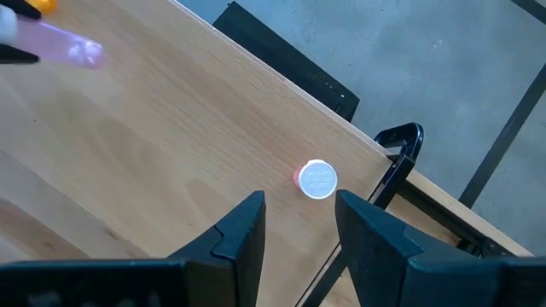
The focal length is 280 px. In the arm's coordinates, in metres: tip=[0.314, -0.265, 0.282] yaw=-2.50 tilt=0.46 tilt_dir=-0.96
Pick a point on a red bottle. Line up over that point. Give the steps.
Red bottle: pixel (317, 180)
Where the gripper would land: (287, 190)
Gap right in the picture ≈ 0.017 m
Gap up in the picture ≈ 0.008 m
Picture right, in the arm's axes = (cos(yaw), sin(yaw)) = (cos(-2.50), sin(-2.50)) = (-0.801, -0.598)
Picture up, in the arm's axes = (-sin(yaw), cos(yaw)) = (0.598, -0.801)
Move = gap right * picture right + gap up * picture up = 0.017 * (-0.801, -0.598) + 0.008 * (0.598, -0.801) = (-0.009, -0.017) m
New position = tip + move = (0.314, -0.265) + (-0.009, -0.017) = (0.305, -0.282) m
Distance to move = sqrt((-0.009)^2 + (-0.017)^2) = 0.019 m
Lined up before moving (within 0.02 m)? 0.019 < 0.02, so yes
